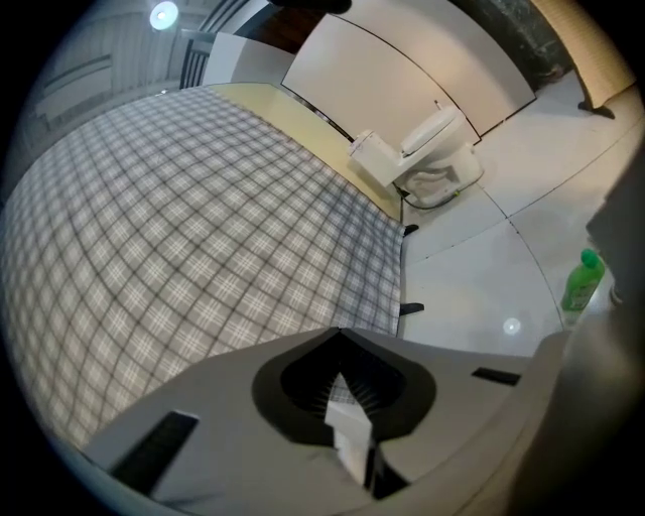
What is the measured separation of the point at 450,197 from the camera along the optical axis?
757 millimetres

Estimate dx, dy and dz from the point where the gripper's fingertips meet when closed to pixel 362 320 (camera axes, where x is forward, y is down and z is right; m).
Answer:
(0.348, 0.157, 0.097)

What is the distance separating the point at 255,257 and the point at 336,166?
23.22 inches

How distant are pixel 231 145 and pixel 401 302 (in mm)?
922

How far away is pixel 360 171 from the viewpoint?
80.2 centimetres

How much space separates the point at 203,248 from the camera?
0.276 metres

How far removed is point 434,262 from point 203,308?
2.759ft

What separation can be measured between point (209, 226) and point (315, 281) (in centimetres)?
30.3

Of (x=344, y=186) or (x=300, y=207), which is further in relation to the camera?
(x=344, y=186)

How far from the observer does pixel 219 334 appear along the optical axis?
241 mm

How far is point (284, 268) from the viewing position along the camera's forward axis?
374 millimetres

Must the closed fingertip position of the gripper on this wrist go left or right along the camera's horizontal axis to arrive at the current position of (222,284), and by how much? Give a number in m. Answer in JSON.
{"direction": "left", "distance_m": 0.233}

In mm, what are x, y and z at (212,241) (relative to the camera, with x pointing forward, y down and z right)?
(292, -32, -264)

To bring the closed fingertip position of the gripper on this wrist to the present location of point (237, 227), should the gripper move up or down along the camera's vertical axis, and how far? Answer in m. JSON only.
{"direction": "up", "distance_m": 0.123}

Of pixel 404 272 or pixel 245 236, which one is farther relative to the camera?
pixel 404 272

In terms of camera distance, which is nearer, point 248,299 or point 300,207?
point 248,299

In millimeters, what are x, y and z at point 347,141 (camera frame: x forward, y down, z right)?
(886, -774, 120)

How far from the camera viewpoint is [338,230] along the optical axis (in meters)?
0.531

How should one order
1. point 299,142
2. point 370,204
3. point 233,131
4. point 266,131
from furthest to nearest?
point 370,204 → point 299,142 → point 266,131 → point 233,131

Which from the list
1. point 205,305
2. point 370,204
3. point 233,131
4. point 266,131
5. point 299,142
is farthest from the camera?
point 370,204

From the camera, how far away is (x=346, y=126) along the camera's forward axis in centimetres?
108.9

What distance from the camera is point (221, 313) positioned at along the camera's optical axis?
0.843 feet

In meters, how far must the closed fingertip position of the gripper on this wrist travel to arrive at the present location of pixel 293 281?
0.283

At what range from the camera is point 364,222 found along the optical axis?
2.113 feet

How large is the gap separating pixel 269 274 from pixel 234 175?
0.312 m

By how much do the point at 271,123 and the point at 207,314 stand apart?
30.87 inches

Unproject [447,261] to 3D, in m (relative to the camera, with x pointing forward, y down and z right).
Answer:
(0.571, 0.027, 0.522)
